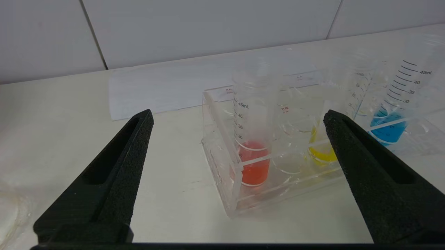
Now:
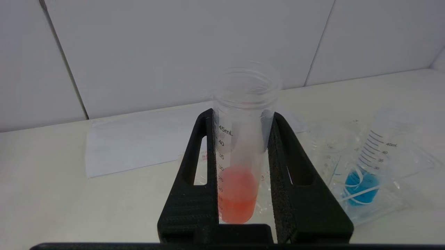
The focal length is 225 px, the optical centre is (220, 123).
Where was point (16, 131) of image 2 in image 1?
[41, 80]
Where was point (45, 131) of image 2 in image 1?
[68, 80]
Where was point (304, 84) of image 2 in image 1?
[326, 37]
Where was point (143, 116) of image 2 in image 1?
[162, 67]
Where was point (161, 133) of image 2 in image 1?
[180, 81]
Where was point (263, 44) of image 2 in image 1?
out of view
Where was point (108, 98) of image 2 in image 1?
[126, 47]
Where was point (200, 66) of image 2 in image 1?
[218, 13]
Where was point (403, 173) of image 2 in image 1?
[430, 121]
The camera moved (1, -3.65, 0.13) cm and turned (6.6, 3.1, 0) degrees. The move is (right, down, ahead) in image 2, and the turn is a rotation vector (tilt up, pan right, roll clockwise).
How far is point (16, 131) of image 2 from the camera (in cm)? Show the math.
Same point in image 1: (41, 80)
Lens distortion: small
Corrected for the turn = (41, 80) rotated by (-6.6, -3.1, 0) degrees = (23, 105)
Shift in y = 105 - 131 = -26 px
Pixels from centre = 105 - 123 = -18 px
Depth = (focal length * move down - pixels from centre * move ahead) / shift = (225 * (-3.65) - (-18) * 0.13) / (-26) = (-821.25 - (-2.34)) / (-26) = -818.91 / (-26) = 31.5 cm
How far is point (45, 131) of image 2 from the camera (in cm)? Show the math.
Same point in image 1: (68, 80)
Lens distortion: small
Corrected for the turn = (68, 80) rotated by (-6.6, -3.1, 0) degrees = (52, 105)
Shift in y = 105 - 131 = -26 px
Pixels from centre = 105 - 123 = -18 px
Depth = (focal length * move down - pixels from centre * move ahead) / shift = (225 * (-3.65) - (-18) * 0.13) / (-26) = (-821.25 - (-2.34)) / (-26) = -818.91 / (-26) = 31.5 cm
